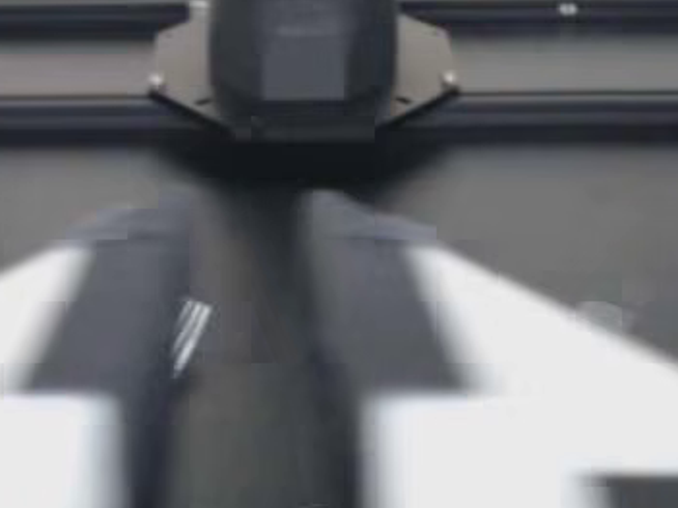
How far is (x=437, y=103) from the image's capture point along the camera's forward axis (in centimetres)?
81.1

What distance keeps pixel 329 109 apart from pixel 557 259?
17.8cm

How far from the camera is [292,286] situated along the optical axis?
66.3 cm

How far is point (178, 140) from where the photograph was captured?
0.81 metres

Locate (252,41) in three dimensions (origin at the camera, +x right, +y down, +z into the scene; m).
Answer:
(-0.054, -0.133, 0.766)

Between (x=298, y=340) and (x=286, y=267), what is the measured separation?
0.229 feet

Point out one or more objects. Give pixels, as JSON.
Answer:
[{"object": "fork", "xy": [188, 337]}]

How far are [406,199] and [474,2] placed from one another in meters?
0.31

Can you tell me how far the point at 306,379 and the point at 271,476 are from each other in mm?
71

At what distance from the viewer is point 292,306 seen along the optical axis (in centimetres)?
64.9

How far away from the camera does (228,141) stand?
81.2 centimetres

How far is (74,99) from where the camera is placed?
0.82 metres

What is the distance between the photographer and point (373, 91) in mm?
800

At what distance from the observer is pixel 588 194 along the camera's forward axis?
76.1 centimetres

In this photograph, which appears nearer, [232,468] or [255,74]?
[232,468]

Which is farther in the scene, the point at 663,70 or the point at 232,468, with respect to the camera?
the point at 663,70

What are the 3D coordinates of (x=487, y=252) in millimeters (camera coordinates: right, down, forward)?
(83, -1, 699)

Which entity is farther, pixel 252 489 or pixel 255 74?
pixel 255 74
